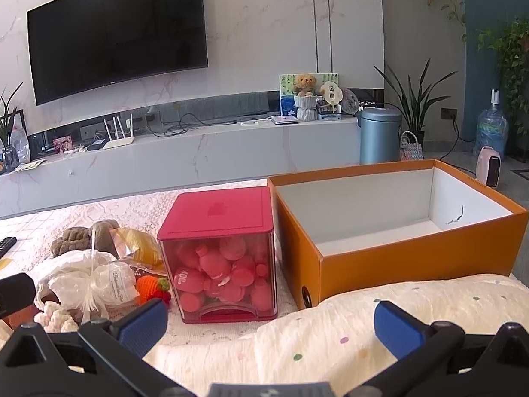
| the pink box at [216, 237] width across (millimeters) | 112 |
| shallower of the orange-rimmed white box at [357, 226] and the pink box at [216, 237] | pink box |
